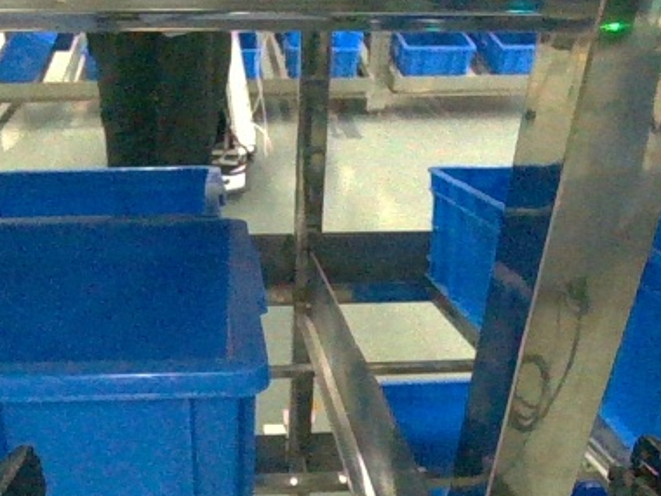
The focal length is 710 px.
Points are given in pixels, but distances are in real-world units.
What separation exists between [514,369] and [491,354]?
0.018 m

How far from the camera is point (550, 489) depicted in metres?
0.293

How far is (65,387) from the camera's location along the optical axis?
0.323 meters

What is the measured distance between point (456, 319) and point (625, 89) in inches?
30.65

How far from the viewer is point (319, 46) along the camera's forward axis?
3.016 ft

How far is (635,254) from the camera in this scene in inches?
9.58

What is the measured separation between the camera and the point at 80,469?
0.359 metres

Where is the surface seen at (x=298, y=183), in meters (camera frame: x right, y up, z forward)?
(-0.047, 0.090, 1.010)

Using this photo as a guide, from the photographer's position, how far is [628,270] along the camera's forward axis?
247 mm

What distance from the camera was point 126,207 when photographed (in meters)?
0.939

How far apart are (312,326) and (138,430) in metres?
0.565

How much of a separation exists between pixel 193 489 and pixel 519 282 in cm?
22.0

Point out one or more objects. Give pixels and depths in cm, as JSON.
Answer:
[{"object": "shelf post", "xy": [573, 298], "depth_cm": 24.8}]

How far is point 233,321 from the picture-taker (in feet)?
1.346

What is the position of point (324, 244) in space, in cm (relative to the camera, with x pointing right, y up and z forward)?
(-1.1, 0.4, 106.9)
